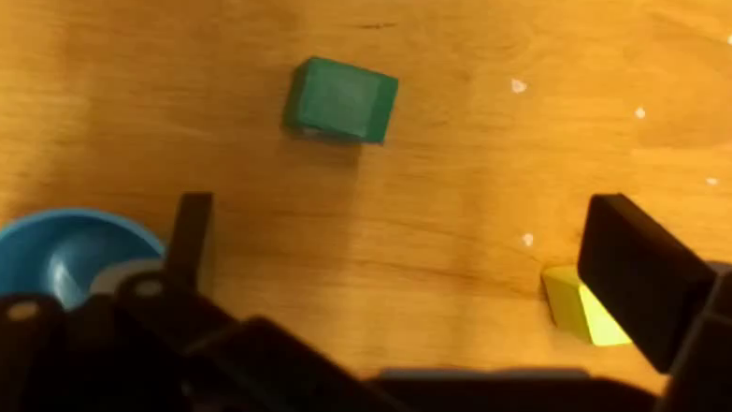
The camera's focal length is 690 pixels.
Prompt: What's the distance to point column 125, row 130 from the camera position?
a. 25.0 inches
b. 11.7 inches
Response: b

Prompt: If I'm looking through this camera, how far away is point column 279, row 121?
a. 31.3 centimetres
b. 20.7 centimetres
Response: a

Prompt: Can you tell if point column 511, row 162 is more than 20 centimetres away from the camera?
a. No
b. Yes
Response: b

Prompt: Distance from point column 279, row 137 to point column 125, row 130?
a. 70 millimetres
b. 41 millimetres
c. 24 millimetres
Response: a

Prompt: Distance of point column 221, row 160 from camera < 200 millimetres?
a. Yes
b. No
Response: b

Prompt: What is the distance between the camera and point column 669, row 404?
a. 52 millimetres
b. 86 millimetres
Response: b

